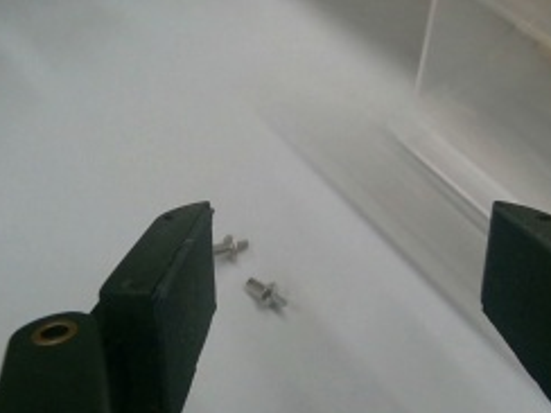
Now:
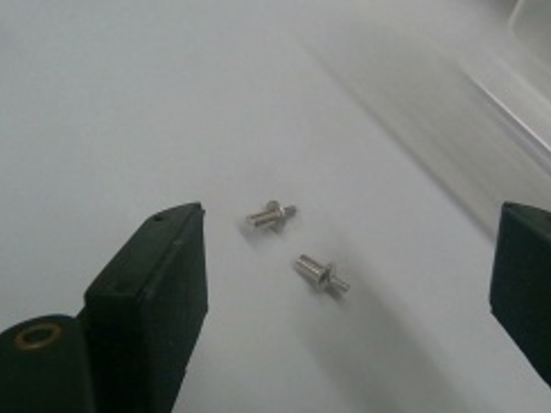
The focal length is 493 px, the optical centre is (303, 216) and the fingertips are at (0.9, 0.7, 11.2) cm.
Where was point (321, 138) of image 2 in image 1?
[271, 186]
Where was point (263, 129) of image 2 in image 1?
[223, 180]
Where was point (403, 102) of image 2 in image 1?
[339, 157]
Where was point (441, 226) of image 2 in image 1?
[369, 255]
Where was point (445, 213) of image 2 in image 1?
[373, 244]
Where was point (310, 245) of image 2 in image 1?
[259, 271]
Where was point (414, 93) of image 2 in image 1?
[349, 150]
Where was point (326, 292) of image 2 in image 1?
[269, 307]
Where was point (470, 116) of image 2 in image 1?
[395, 167]
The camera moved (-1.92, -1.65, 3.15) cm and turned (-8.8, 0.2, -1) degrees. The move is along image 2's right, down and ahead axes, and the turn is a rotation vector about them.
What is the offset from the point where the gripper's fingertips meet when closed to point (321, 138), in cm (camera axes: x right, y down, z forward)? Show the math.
Match in image 1: (271, 186)
Lens distortion: small
Corrected for the turn = (271, 186) rotated by (8.8, -0.2, 1) degrees = (270, 108)
Parallax in x = 270 - 321 = -51 px
Pixels from centre = 270 - 303 = -33 px
Depth = (focal length * move right - pixels from centre * move ahead) / parallax = (493 * (-1.92) - (-33) * 3.15) / (-51) = (-946.56 - (-103.95)) / (-51) = -842.61 / (-51) = 16.5 cm
Right of the camera = (x - centre x) * depth / focal length = (321 - 303) * 16.5 / 493 = 0.6 cm
Down from the camera = (y - centre y) * depth / focal length = (138 - 216) * 16.5 / 493 = -2.6 cm
Offset = (right, down, depth) - fingertips = (0.6, -2.6, 16.5) - (0.9, 0.7, 11.2) = (-0.3, -3.3, 5.3) cm
Between the fingers? no
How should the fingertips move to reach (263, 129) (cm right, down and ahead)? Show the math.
Match in image 1: (223, 180)
Lens distortion: small
Corrected for the turn = (223, 180) rotated by (8.8, -0.2, 1) degrees = (221, 101)
Parallax in x = 221 - 263 = -42 px
Pixels from centre = 221 - 303 = -82 px
Depth = (focal length * move right - pixels from centre * move ahead) / parallax = (493 * (-1.92) - (-82) * 3.15) / (-42) = (-946.56 - (-258.3)) / (-42) = -688.26 / (-42) = 16.4 cm
Right of the camera = (x - centre x) * depth / focal length = (263 - 303) * 16.4 / 493 = -1.3 cm
Down from the camera = (y - centre y) * depth / focal length = (129 - 216) * 16.4 / 493 = -2.9 cm
Offset = (right, down, depth) - fingertips = (-1.3, -2.9, 16.4) - (0.9, 0.7, 11.2) = (-2.2, -3.6, 5.2) cm
Between the fingers? no
